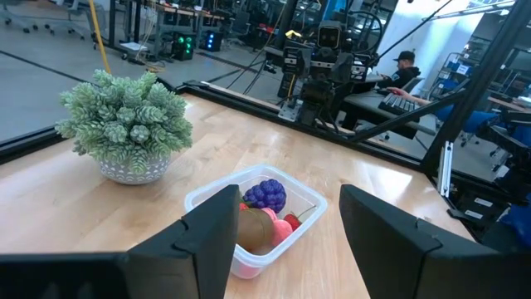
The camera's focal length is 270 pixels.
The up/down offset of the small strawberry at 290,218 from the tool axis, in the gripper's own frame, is 0.159m down.
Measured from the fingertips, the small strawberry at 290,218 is 0.274m away.
